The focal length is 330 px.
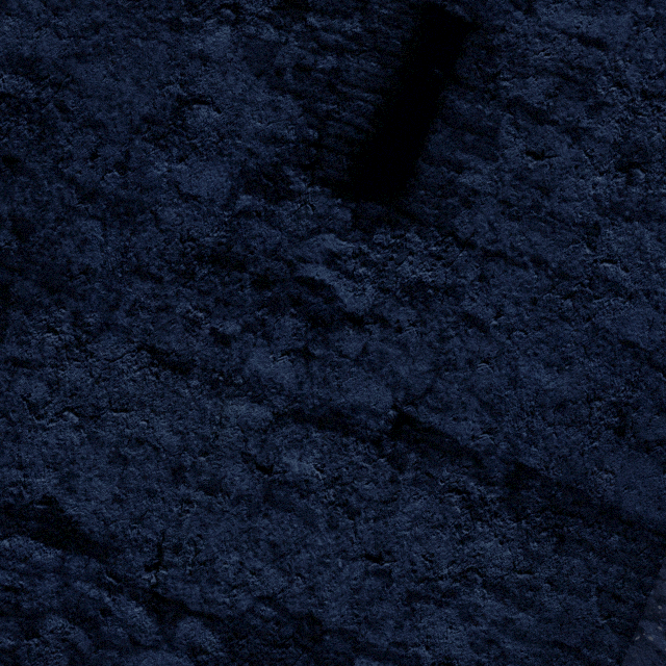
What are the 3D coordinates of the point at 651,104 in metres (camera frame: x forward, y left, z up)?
(1.36, -1.30, 0.93)

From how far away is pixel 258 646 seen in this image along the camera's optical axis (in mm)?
1380

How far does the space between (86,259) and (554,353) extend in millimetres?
1964

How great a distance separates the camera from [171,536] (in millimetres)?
1381

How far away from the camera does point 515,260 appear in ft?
4.47

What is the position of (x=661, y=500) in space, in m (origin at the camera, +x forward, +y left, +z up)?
(1.36, -1.34, -0.68)

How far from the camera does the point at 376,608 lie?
54.1 inches

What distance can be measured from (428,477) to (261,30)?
6.43 feet

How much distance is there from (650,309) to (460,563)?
1.30m

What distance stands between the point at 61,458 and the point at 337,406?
1167 millimetres

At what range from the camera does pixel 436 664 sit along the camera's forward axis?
4.50 ft

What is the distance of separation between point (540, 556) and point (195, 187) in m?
2.08

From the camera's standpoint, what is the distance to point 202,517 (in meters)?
1.38

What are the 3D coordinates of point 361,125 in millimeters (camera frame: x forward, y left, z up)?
(1367, -117, 852)

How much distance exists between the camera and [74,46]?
138cm

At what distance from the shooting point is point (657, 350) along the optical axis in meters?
1.36

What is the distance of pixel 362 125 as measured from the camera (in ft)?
4.49

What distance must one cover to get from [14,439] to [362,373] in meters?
1.48
